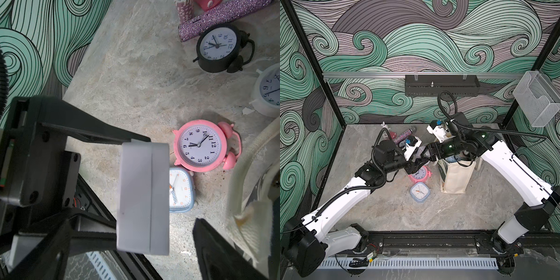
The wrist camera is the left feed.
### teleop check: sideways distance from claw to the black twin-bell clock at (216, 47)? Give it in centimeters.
Roughly 19.0 cm right for the black twin-bell clock at (216, 47).

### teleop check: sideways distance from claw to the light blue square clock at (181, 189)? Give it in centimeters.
Roughly 11.5 cm right for the light blue square clock at (181, 189).

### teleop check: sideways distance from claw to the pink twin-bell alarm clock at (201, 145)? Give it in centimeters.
Roughly 15.7 cm right for the pink twin-bell alarm clock at (201, 145).

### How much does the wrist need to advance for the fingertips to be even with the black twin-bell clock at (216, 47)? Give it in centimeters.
33.6 cm along the approach axis.

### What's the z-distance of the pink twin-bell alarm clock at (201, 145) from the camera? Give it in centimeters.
Approximately 34.7 cm.

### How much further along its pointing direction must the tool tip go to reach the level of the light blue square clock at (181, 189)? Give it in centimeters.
Approx. 20.7 cm.

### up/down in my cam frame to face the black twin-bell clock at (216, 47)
I'd say up.

